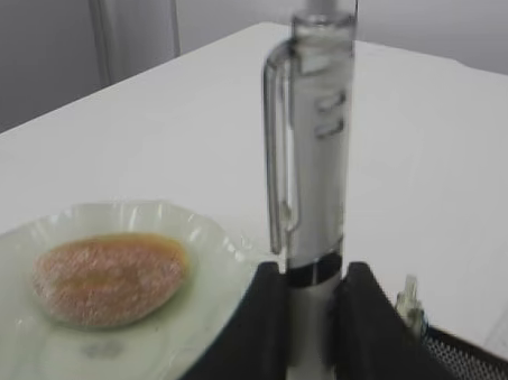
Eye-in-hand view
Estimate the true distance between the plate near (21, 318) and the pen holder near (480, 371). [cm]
33.9 cm
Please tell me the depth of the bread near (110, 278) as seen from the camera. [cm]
41.8 cm
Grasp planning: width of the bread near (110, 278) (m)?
0.072 m
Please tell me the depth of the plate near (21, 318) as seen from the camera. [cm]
42.6 cm
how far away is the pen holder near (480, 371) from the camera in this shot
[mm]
293 mm
